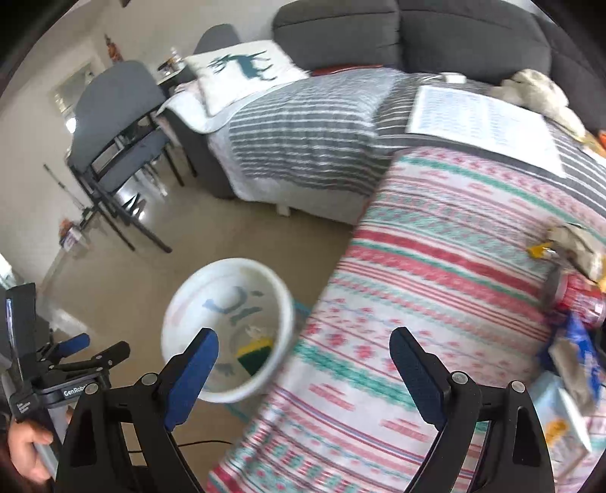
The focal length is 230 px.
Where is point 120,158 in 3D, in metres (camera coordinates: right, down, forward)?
(-0.739, -0.436, 0.649)

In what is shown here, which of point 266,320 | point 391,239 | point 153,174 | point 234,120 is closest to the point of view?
point 391,239

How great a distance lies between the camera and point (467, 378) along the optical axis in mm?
63

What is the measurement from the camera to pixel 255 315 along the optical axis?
422 mm

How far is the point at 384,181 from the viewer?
12.10 inches

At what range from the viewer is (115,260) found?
41.17 inches

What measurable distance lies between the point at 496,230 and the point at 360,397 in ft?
0.790

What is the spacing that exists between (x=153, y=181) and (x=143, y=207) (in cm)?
40.0

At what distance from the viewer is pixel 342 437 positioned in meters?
0.150

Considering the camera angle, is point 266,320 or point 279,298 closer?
point 279,298

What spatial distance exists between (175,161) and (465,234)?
6.744 ft

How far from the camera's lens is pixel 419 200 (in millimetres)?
264

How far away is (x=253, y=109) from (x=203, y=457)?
0.930m

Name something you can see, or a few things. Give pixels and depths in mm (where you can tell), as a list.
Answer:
- deer pillow [242, 72]: 555 mm
- white waste bin [227, 394]: 210 mm
- red can [580, 300]
- blue packet [580, 334]

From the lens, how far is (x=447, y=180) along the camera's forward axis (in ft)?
0.875

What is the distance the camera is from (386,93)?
0.454m

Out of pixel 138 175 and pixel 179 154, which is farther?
pixel 138 175

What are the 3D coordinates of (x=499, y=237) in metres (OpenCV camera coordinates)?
(0.228, -0.035, 0.202)
